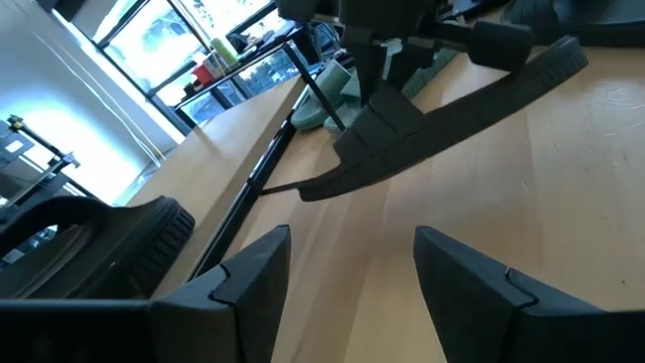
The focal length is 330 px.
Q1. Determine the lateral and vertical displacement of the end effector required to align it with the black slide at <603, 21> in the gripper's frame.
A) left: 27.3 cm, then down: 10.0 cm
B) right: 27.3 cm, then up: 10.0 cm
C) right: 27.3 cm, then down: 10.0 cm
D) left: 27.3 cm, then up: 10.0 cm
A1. B

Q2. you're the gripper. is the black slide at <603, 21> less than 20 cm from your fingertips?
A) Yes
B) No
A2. B

